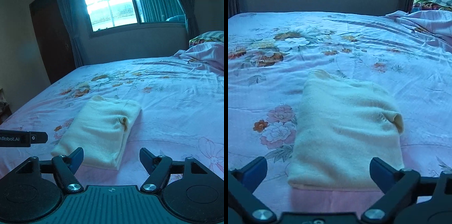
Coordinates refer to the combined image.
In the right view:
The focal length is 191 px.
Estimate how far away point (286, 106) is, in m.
0.412
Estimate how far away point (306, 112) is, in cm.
33.8
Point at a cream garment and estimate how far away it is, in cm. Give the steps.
Position in the image: (347, 133)
Opposite edges: (297, 127), (400, 145)
Size in pixels = sqrt((400 - 297)**2 + (145 - 127)**2) = 105 px
Real size ~ 18.0 cm
Depth = focal length * real size / size in pixels = 191 * 18.0 / 105 = 32.7 cm
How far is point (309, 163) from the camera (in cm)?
27.0
